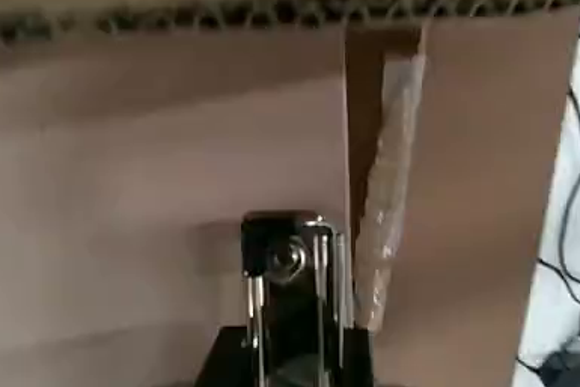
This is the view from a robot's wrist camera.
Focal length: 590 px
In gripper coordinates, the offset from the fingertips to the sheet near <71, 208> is 6.2 centimetres to the left, 3.9 centimetres up and 0.8 centimetres forward.
